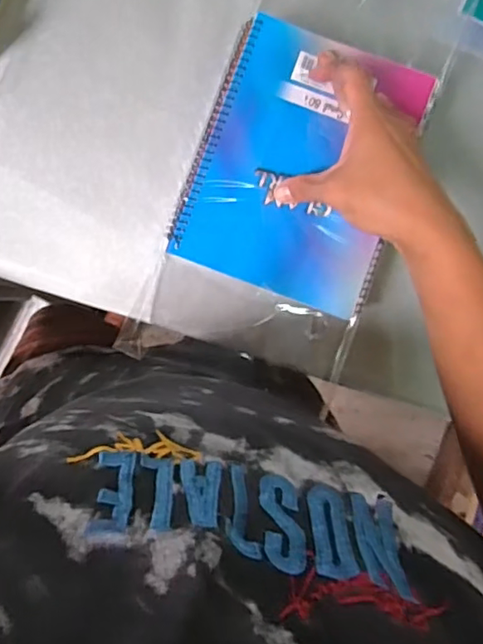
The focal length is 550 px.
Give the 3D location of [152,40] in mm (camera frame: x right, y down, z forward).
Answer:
(-75, -243, 438)

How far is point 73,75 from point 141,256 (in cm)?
16.7

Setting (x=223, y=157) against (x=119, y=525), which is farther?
(x=223, y=157)

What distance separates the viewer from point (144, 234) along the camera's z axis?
462mm

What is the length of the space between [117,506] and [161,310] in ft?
0.818

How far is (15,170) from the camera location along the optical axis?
0.435m

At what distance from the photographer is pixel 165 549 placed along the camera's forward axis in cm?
21.7

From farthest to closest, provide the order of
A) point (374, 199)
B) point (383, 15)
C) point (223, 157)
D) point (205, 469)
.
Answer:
point (383, 15), point (223, 157), point (374, 199), point (205, 469)

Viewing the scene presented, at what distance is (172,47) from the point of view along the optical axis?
1.444 feet

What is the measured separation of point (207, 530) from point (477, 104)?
431mm

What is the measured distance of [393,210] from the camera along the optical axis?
1.157 ft

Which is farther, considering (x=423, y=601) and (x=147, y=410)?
(x=147, y=410)

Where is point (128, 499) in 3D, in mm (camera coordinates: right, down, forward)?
(-49, 72, 244)

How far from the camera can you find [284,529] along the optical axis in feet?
0.828

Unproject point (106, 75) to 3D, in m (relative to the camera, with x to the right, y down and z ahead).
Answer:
(-0.115, -0.212, 0.436)

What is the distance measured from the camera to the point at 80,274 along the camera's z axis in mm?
462

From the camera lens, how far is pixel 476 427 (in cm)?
35.9

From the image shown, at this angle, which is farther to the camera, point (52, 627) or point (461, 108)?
point (461, 108)

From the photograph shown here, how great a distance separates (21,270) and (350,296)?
0.885ft

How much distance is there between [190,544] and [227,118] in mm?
300

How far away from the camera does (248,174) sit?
0.412 m

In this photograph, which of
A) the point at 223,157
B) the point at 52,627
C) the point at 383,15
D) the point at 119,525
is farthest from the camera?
the point at 383,15

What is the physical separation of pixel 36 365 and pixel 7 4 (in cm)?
32.8
